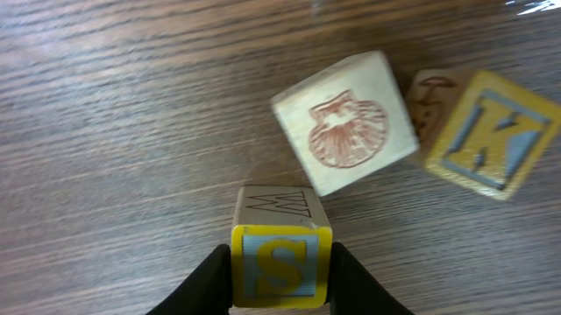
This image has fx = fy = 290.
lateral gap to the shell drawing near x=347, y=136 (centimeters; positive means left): -2
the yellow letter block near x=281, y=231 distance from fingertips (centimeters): 2
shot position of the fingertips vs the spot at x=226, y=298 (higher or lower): higher
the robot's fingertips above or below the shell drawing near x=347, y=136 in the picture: below
